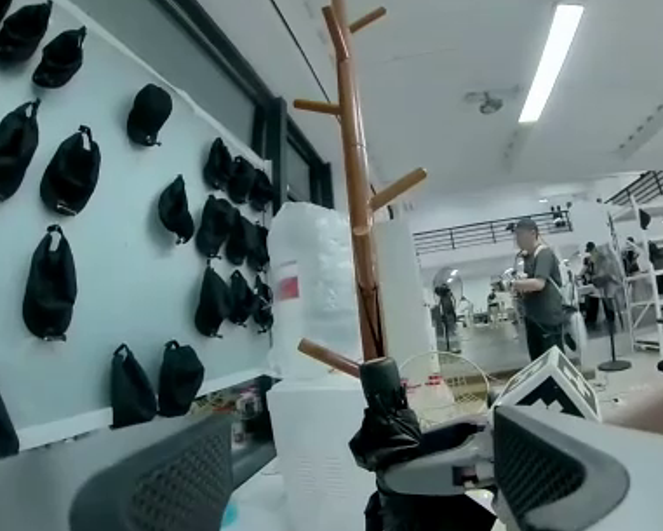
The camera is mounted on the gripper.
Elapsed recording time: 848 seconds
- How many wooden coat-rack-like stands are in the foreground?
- There is one.
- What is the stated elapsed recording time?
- The stated elapsed recording time is 848 seconds.
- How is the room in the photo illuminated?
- The room is brightly lit, with a long white light glowing on the ceiling.
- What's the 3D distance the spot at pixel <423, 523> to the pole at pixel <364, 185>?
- Somewhere around 39.3cm.
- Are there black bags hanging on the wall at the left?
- Yes, there are.
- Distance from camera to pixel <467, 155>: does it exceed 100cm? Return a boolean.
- True
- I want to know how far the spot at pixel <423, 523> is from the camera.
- 17.2cm from the camera.
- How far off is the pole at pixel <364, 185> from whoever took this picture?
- Somewhere near 34.3cm.
